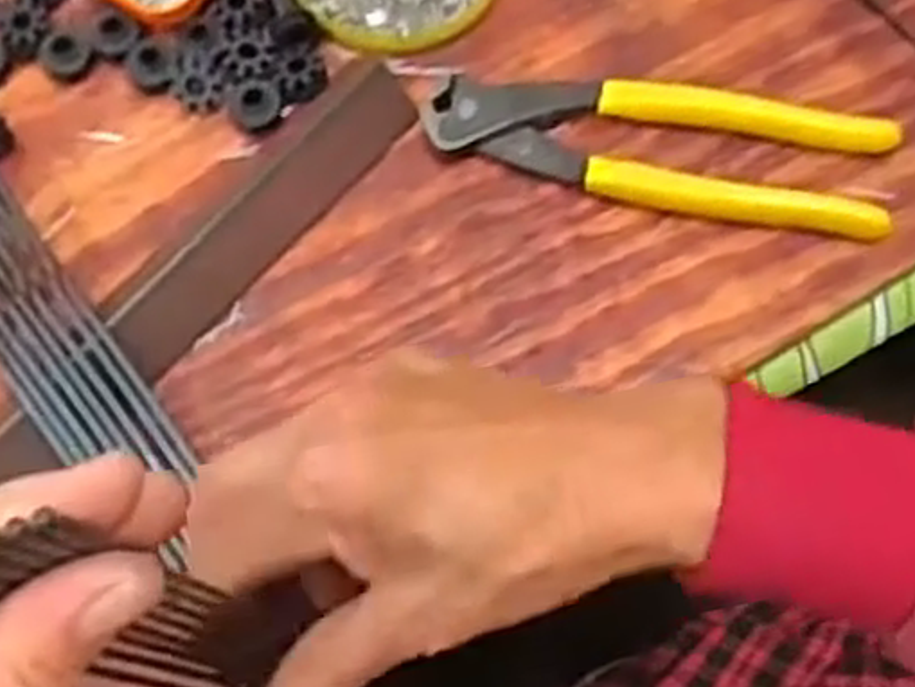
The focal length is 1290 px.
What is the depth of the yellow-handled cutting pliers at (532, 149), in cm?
45.6
